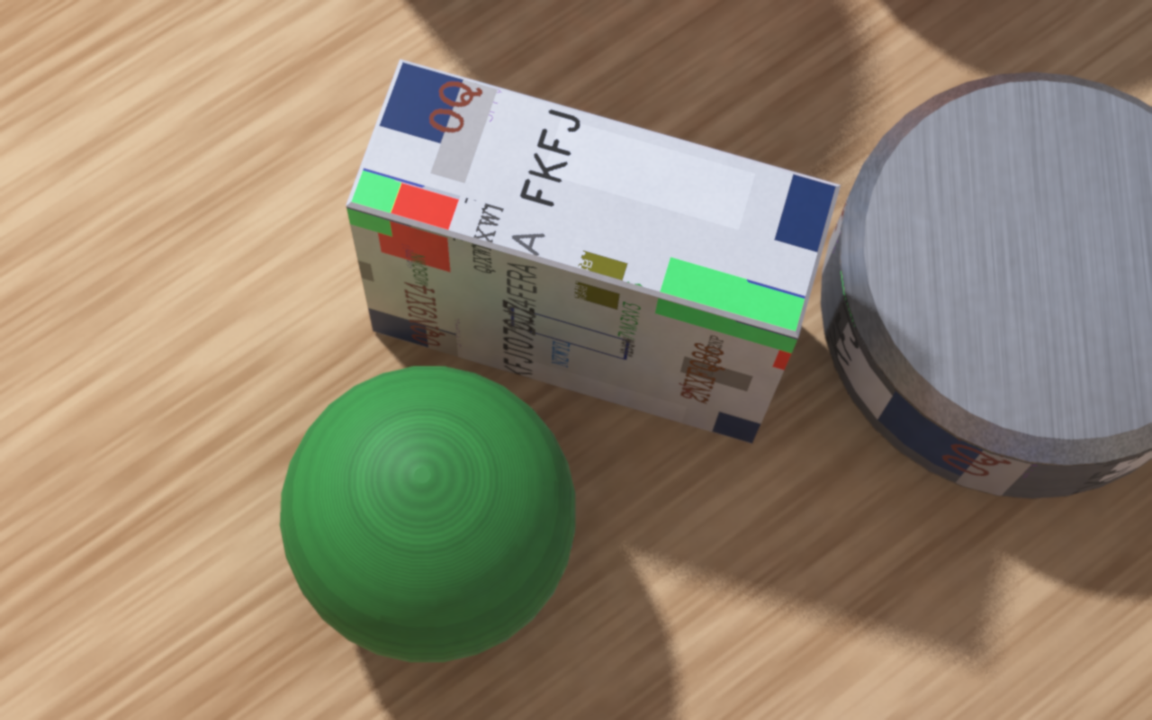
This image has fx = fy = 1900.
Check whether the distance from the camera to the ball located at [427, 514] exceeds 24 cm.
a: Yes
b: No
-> a
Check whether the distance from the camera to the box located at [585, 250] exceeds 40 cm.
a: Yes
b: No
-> b
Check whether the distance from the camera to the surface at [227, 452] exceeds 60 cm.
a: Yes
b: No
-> b
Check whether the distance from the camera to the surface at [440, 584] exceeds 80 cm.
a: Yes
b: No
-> b
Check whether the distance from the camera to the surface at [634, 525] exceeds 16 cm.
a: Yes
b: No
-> a
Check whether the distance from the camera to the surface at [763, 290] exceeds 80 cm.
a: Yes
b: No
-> b
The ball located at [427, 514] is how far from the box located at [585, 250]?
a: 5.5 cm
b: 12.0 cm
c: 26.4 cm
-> a
